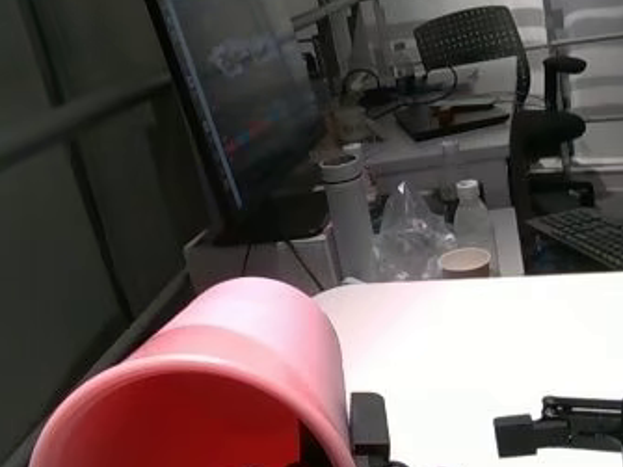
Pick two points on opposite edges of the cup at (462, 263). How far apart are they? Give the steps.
True size ≈ 7.0 cm
Edges: (439, 263), (490, 263)
Apparent size = 490 - 439 = 51 px
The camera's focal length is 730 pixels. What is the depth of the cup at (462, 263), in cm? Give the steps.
Depth = focal length · true size / apparent size = 730 · 7.0 / 51 = 100.2 cm
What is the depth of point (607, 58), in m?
2.93
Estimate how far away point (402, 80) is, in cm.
208.9
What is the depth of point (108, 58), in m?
1.47
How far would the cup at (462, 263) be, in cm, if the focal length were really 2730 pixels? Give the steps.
Depth = focal length · true size / apparent size = 2730 · 7.0 / 51 = 374.7 cm
